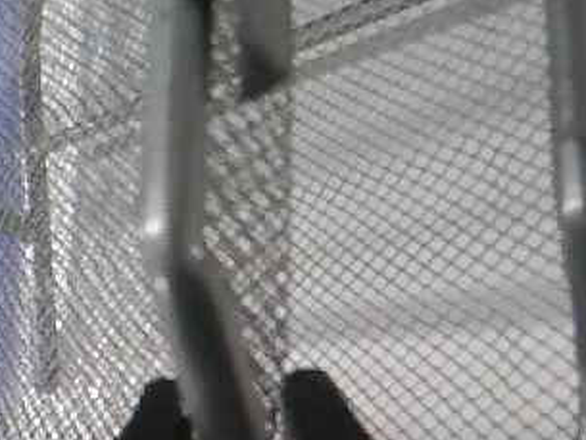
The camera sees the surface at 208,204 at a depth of 7.8 centimetres.
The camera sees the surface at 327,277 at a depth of 25.2 centimetres.
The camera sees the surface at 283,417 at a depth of 10.3 centimetres.
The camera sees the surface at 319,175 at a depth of 25.8 centimetres.
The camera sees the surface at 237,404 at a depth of 8.3 centimetres.
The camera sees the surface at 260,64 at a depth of 8.3 centimetres.
